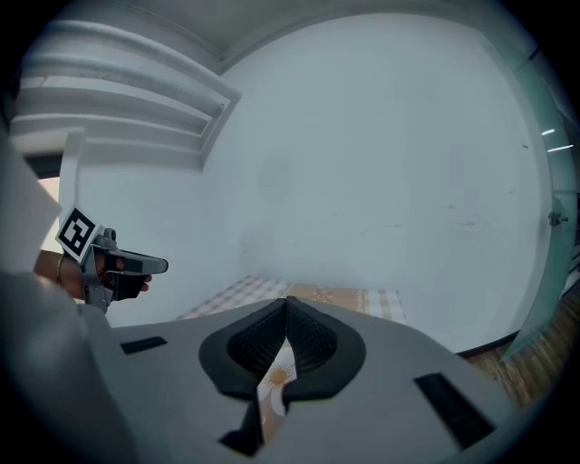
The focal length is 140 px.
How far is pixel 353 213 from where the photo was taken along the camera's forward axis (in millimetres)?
578

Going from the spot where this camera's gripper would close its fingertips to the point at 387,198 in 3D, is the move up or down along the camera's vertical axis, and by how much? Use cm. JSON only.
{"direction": "up", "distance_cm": 18.8}

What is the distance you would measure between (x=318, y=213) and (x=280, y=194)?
233 mm

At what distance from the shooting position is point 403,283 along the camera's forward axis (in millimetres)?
505

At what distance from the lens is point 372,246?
0.559 m

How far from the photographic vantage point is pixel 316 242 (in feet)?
2.212

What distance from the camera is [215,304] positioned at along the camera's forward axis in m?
0.523

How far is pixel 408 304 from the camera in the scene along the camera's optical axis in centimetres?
49.7

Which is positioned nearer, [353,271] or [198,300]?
[353,271]

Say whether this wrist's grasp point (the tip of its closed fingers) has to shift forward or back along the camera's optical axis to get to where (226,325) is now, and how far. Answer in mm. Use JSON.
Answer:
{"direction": "back", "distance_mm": 44}

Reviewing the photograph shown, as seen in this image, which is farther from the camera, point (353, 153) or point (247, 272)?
point (247, 272)

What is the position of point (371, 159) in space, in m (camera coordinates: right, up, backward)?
(0.356, 0.311, -0.504)

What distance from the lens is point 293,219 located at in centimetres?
71.5

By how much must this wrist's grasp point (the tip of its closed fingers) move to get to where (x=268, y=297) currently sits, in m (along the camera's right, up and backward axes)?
(-0.083, -0.243, -0.455)

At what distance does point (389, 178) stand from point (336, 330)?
2.121 ft

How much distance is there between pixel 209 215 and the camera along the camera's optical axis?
3.402 feet

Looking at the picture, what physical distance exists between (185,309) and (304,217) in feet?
3.550

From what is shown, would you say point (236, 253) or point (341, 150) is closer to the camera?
point (341, 150)

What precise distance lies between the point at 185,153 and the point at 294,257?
1.179 meters

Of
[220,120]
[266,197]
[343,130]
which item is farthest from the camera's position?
[220,120]

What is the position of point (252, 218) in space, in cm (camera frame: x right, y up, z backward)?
(-23.0, 7.2, -83.6)

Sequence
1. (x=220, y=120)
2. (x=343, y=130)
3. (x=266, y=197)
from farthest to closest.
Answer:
(x=220, y=120)
(x=266, y=197)
(x=343, y=130)

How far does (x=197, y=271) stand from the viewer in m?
0.922

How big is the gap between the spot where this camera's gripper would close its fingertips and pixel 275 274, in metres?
0.740

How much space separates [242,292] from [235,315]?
25.01 inches

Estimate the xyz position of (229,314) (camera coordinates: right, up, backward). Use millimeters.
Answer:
(-38, -54, -75)

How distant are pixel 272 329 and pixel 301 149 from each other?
28.74 inches
